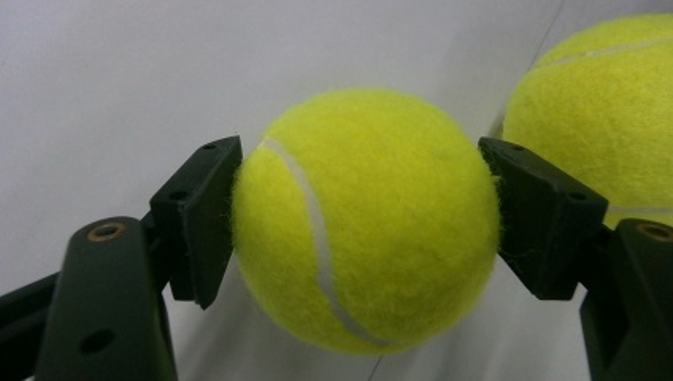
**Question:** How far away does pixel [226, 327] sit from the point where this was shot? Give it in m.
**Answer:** Around 0.109 m

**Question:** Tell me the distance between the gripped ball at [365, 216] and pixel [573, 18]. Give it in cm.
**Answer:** Around 18.0 cm

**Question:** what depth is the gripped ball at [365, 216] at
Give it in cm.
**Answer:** Around 6.2 cm

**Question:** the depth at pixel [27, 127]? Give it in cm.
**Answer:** Around 11.6 cm

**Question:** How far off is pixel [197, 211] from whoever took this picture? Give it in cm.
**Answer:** Around 7.4 cm

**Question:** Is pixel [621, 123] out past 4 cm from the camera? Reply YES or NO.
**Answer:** YES

